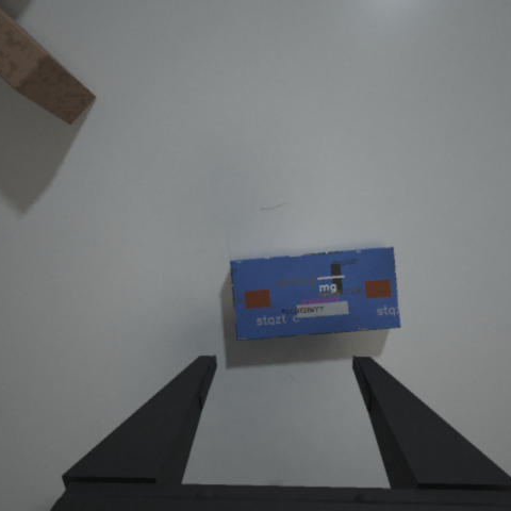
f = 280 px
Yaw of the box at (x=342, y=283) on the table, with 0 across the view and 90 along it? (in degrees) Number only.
5
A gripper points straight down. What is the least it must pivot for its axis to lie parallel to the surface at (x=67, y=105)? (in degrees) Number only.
0
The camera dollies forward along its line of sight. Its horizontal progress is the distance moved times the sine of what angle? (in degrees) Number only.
5
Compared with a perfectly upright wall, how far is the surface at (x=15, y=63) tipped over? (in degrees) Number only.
90
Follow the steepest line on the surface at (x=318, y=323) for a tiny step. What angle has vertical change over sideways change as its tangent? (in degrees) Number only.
0
